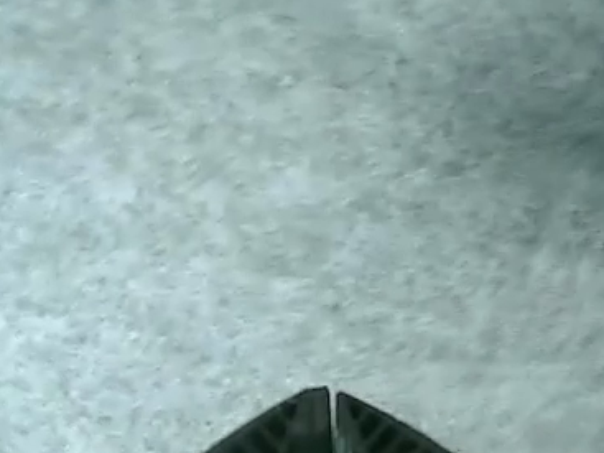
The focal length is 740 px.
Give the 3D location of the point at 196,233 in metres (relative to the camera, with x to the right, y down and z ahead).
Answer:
(-0.028, 0.002, 0.207)

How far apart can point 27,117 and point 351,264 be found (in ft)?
0.305

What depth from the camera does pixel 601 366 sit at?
0.661 ft

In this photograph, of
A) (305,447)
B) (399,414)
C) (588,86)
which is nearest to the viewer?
(305,447)

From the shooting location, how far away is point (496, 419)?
208 millimetres

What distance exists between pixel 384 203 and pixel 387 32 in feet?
0.142

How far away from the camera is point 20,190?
210mm

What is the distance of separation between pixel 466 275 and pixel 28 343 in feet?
0.413

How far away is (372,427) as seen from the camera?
119 mm

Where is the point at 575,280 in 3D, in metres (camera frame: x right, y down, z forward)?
(0.075, 0.015, 0.197)

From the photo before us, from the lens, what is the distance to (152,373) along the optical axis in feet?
0.713

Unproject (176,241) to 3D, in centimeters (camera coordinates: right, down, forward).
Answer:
(-3.4, 0.4, 20.8)

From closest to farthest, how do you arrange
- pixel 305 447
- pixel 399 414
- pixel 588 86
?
1. pixel 305 447
2. pixel 588 86
3. pixel 399 414

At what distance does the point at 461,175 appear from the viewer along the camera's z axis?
0.639 feet

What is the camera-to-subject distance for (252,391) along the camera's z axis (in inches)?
8.46

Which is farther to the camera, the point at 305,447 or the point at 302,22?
the point at 302,22

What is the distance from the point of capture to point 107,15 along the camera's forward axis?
19.7cm

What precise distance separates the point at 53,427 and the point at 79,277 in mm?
48

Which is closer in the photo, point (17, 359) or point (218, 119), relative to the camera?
point (218, 119)

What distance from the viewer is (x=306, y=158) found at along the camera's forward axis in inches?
7.82

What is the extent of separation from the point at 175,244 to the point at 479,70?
9.3 centimetres

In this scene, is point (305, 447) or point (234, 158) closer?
point (305, 447)

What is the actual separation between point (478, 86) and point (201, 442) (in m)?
0.129
